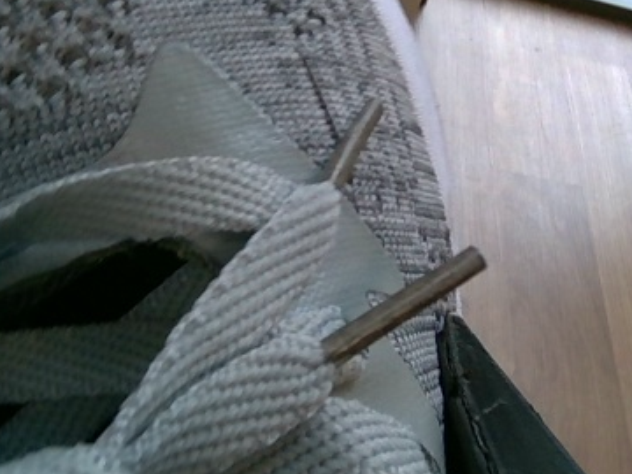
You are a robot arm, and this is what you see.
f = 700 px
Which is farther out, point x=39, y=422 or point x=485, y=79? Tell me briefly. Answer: It's point x=485, y=79.
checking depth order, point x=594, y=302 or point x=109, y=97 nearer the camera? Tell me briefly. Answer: It looks like point x=109, y=97 is nearer.
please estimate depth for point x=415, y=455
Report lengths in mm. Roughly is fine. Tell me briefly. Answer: Point x=415, y=455 sits about 70 mm away.
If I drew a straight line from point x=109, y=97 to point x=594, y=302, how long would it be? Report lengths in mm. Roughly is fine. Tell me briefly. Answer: It's about 705 mm.
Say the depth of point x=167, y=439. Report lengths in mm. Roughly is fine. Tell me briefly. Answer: 64 mm, roughly.
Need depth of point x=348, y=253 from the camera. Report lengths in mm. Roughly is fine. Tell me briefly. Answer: The camera is 81 mm from point x=348, y=253.
